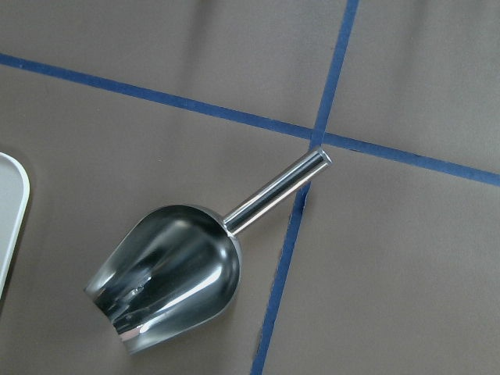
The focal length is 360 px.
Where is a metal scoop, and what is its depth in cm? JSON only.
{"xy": [169, 279], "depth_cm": 30.0}
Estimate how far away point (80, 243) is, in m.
0.33
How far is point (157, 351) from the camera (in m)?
0.33
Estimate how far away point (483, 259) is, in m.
0.31
